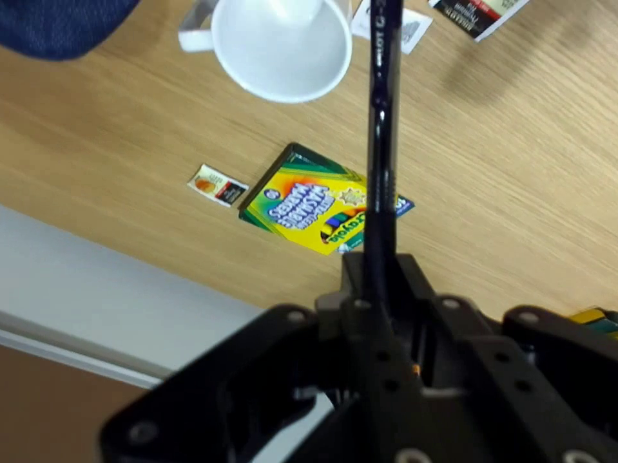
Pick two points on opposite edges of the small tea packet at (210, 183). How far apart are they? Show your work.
Real size ≈ 6.3 cm
Edges: (194, 175), (238, 197)
Apparent size = √((238 − 194)² + (197 − 175)²) = 49 px
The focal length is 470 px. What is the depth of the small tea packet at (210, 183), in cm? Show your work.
Distance from the camera = focal length × real size / apparent size = 470 × 6.3 / 49 = 60.4 cm
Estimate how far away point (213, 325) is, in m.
0.846
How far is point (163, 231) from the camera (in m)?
0.736
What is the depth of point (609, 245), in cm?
57.6
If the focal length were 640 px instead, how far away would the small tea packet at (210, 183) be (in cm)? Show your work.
Distance from the camera = focal length × real size / apparent size = 640 × 6.3 / 49 = 82.3 cm
